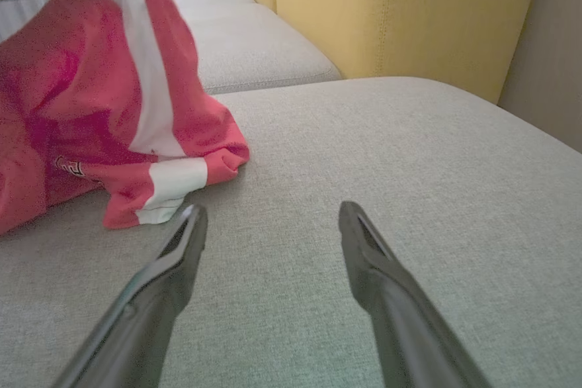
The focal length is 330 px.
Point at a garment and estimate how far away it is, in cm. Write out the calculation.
Pixel: (90, 60)
Opposite edges: (7, 39), (128, 227)
Size in pixels = √((128 - 7)² + (227 - 39)²) = 224 px
Actual size ≈ 13.3 cm
Distance from the camera = focal length · actual size / size in pixels = 330 · 13.3 / 224 = 19.6 cm
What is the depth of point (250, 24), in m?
0.961
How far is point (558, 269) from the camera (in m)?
0.190
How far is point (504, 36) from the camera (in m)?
0.592
